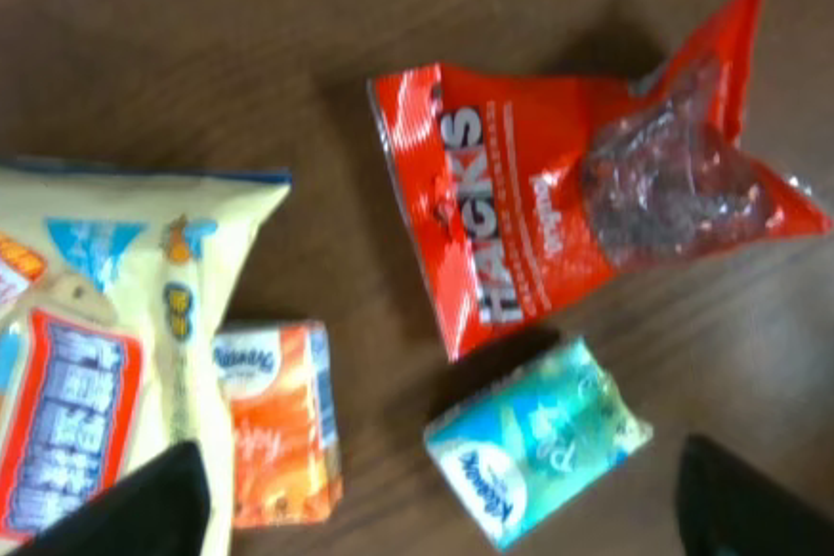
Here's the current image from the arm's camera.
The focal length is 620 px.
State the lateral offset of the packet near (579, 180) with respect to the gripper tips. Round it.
right: 5 centimeters

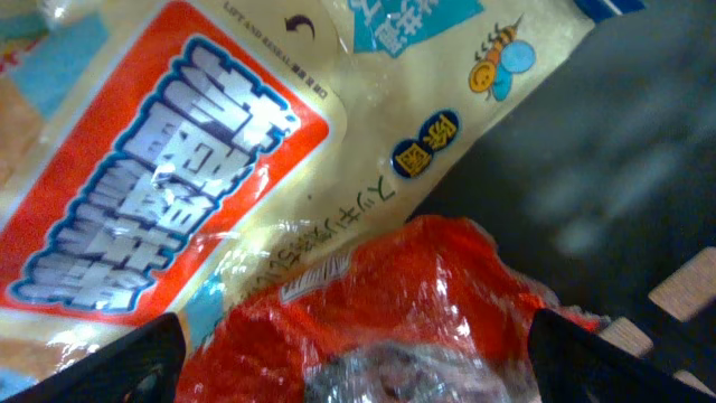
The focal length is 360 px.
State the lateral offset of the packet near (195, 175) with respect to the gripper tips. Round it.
left: 4 centimeters

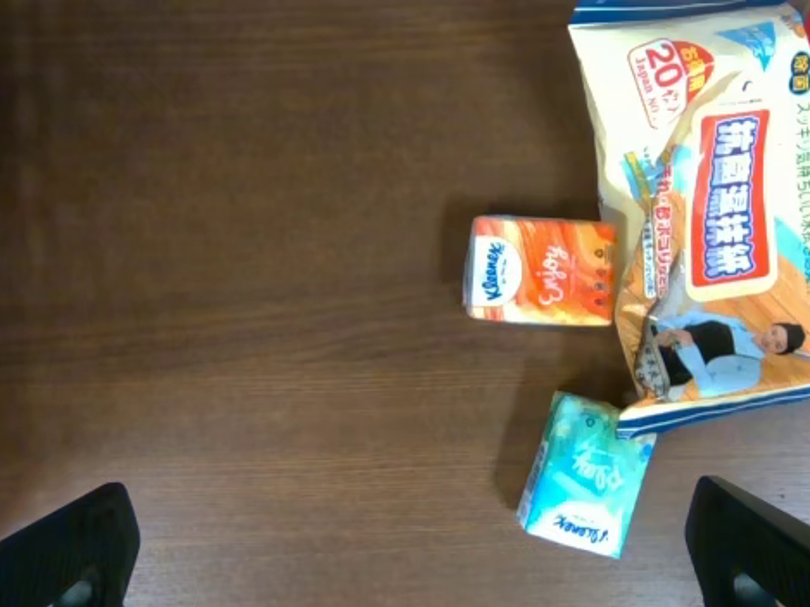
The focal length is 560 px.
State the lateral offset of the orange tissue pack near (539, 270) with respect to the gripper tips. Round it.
right: 6 centimeters

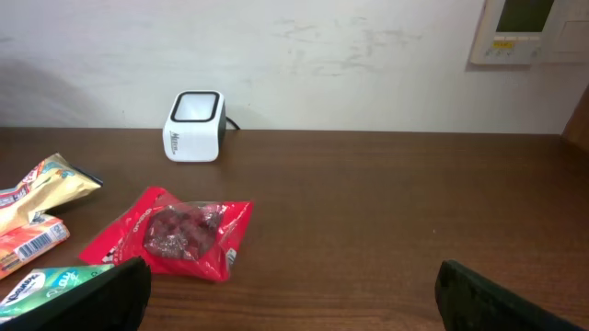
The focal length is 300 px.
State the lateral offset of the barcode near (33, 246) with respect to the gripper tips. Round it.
left: 27 centimeters

